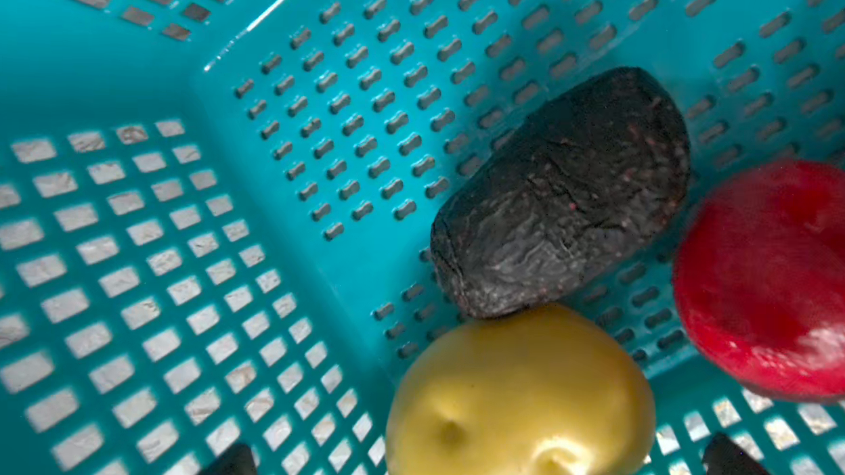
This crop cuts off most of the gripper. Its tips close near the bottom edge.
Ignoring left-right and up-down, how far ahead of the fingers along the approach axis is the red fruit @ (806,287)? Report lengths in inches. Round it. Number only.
1
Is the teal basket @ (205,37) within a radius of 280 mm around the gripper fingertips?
yes
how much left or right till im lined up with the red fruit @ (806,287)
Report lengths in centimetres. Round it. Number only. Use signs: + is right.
8
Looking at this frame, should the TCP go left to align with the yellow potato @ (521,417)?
no
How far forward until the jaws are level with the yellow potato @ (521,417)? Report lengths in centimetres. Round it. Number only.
3
